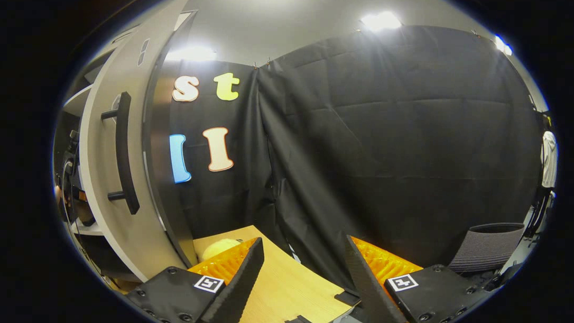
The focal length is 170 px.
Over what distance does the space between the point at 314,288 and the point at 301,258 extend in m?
0.590

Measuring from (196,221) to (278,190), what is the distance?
58.1 cm

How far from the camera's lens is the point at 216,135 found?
992 mm

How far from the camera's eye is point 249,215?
44.73 inches

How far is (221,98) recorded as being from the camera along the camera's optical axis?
1024 millimetres

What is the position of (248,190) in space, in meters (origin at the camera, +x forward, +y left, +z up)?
(1.156, 0.274, -0.230)

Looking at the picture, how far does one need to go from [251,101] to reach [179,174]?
2.545 ft

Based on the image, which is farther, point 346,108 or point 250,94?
point 250,94

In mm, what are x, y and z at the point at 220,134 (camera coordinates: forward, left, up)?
(1012, 431, 198)

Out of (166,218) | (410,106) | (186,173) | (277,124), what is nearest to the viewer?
(166,218)

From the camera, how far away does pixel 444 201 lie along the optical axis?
40.8 centimetres

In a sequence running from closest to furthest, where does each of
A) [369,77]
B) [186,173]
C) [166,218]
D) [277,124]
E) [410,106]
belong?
[166,218]
[410,106]
[369,77]
[186,173]
[277,124]

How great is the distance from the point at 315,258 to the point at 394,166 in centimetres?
71.0

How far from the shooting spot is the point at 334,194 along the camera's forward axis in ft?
2.538

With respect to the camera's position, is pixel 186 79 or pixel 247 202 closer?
pixel 186 79

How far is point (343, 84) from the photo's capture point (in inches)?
27.53

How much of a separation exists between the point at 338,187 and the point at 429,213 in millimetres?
439

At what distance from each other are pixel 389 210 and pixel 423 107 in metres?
0.497

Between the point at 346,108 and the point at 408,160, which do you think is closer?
the point at 408,160

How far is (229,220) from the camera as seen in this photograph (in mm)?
1006

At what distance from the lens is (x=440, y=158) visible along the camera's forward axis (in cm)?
42.5

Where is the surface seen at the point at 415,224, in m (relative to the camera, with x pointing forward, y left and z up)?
(0.485, -0.509, -0.285)

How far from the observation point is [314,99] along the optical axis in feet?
2.686
